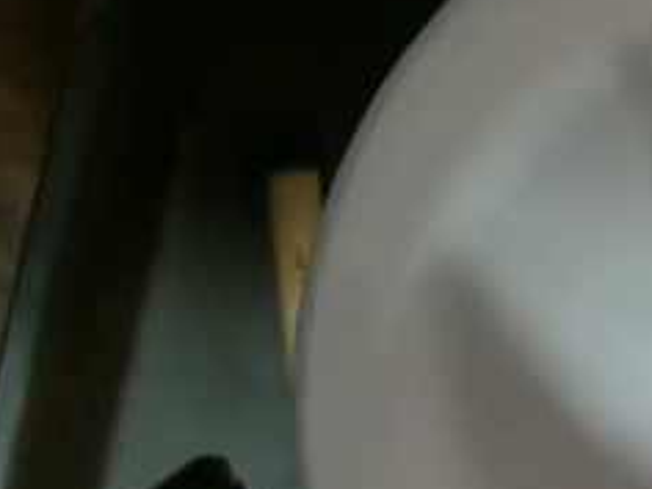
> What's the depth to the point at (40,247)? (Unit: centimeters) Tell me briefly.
Roughly 13.0 centimetres from the viewpoint.
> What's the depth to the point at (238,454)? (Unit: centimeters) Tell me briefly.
Roughly 14.0 centimetres from the viewpoint.
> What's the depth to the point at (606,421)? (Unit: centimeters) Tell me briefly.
Roughly 13.2 centimetres from the viewpoint.
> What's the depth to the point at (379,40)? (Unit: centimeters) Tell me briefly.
Roughly 12.9 centimetres from the viewpoint.
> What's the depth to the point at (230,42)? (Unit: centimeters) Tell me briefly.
Roughly 12.7 centimetres from the viewpoint.
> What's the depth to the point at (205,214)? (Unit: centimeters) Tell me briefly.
Roughly 13.2 centimetres from the viewpoint.
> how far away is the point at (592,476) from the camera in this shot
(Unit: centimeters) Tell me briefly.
Approximately 13.1 centimetres.
